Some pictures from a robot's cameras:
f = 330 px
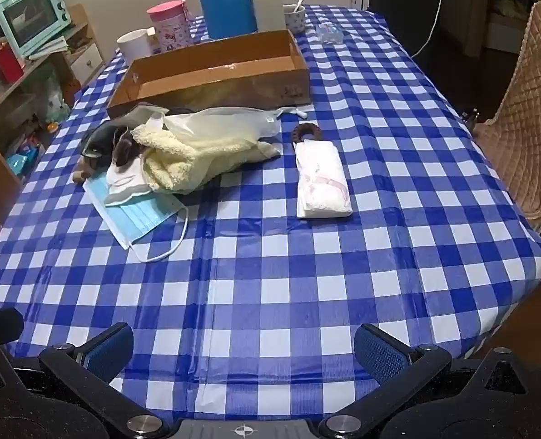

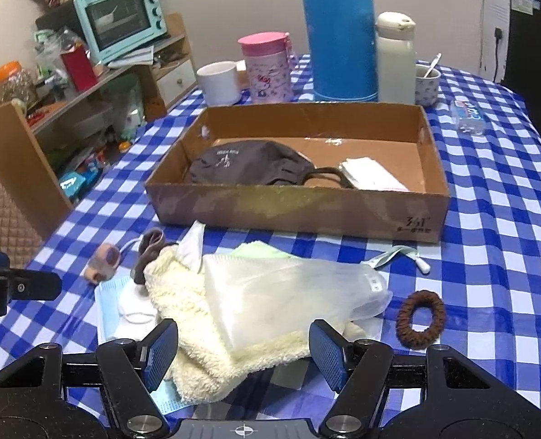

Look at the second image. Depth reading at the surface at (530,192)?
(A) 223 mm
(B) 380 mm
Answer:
(B) 380 mm
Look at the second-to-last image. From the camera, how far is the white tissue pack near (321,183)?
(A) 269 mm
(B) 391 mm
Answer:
(B) 391 mm
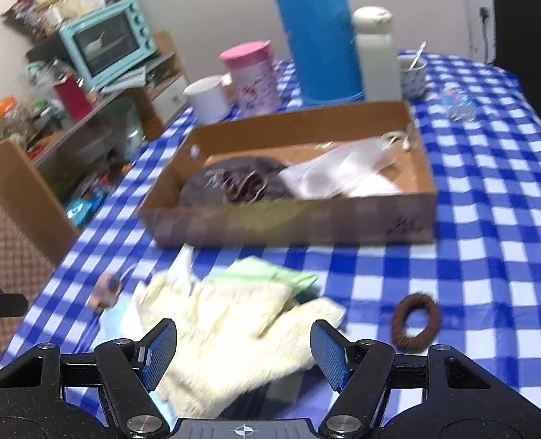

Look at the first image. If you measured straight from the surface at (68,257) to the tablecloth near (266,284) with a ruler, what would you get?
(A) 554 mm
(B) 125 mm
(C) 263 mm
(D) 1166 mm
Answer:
(C) 263 mm
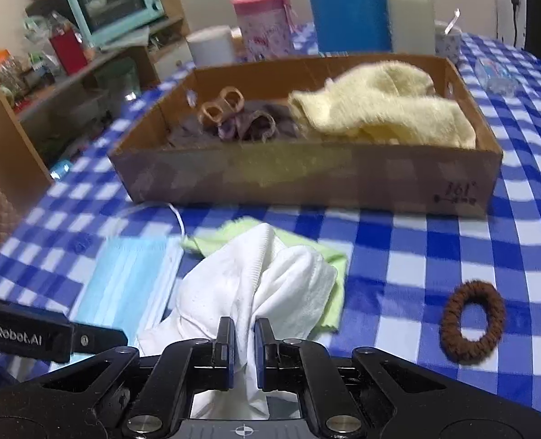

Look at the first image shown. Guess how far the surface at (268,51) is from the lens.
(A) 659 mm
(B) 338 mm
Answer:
(A) 659 mm
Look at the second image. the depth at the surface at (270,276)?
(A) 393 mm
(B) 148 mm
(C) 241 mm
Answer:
(C) 241 mm
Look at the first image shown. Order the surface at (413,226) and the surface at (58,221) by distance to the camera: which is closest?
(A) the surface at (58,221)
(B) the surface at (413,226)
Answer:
(B) the surface at (413,226)
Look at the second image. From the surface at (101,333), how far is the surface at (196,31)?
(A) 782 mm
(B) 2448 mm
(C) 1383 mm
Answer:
(C) 1383 mm
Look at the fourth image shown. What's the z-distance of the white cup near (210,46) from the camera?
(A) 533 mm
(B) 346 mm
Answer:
(A) 533 mm
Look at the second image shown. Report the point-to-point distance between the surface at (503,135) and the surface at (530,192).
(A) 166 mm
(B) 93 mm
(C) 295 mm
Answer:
(A) 166 mm
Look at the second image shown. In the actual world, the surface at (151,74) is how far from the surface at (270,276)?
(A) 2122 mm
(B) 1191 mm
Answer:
(B) 1191 mm
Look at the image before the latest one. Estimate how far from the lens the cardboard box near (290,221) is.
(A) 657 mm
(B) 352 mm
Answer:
(B) 352 mm
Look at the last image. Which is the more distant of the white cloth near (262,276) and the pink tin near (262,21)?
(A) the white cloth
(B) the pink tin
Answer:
(B) the pink tin
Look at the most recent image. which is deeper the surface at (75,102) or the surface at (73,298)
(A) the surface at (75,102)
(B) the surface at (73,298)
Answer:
(A) the surface at (75,102)
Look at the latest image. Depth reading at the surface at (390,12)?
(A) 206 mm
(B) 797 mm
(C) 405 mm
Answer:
(C) 405 mm
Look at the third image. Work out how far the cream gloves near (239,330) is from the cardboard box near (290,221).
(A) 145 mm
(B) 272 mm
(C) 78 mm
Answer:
(A) 145 mm
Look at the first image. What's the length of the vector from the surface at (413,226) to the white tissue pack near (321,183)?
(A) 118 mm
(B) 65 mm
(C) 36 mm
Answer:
(A) 118 mm
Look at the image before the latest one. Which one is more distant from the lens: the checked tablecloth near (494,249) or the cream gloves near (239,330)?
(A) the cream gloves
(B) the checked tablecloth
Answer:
(B) the checked tablecloth
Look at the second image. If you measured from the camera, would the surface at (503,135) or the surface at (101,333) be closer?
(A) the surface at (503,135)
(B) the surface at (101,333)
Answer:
(B) the surface at (101,333)
